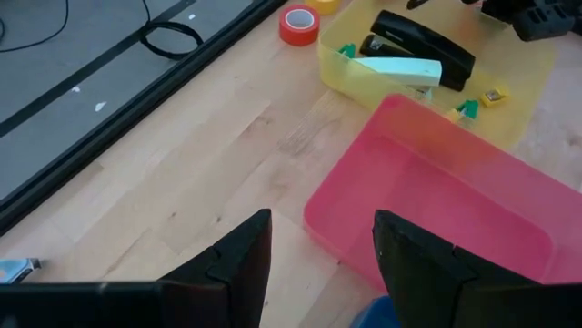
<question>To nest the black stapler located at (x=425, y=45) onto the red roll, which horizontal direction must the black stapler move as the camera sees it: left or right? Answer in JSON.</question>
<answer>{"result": "left"}</answer>
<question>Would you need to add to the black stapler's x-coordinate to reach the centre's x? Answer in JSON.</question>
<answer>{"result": "no"}</answer>
